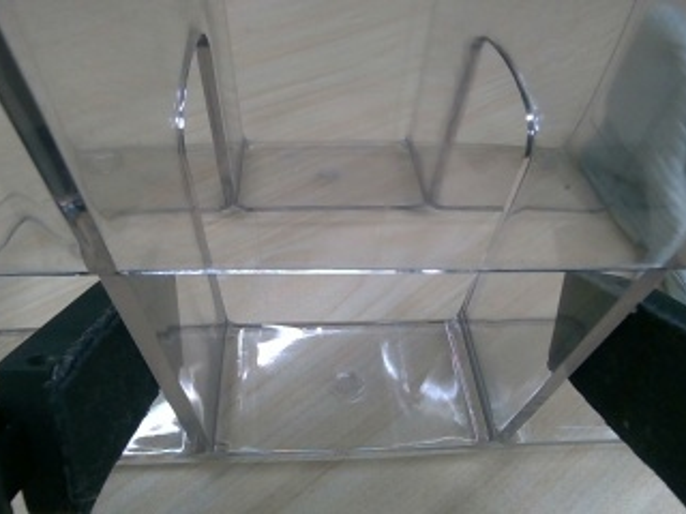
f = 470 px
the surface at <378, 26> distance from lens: 325 millimetres
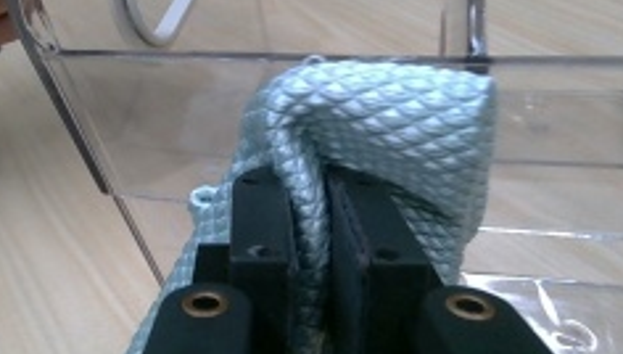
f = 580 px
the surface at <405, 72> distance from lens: 92 millimetres
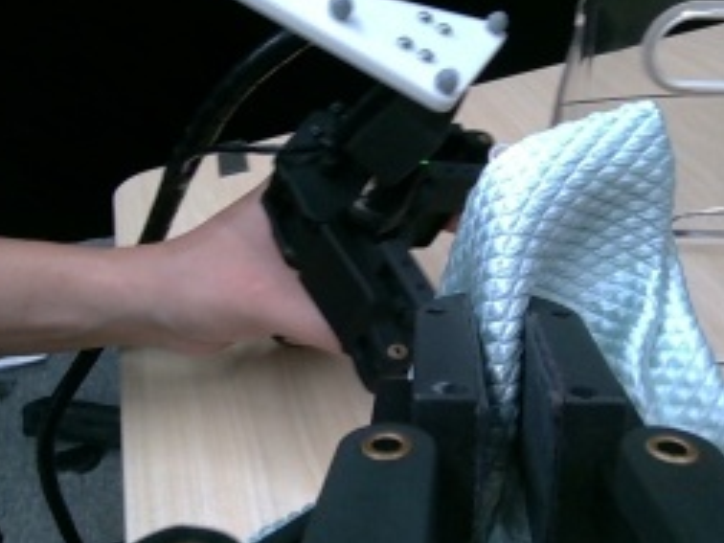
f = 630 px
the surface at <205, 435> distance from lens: 298 millimetres
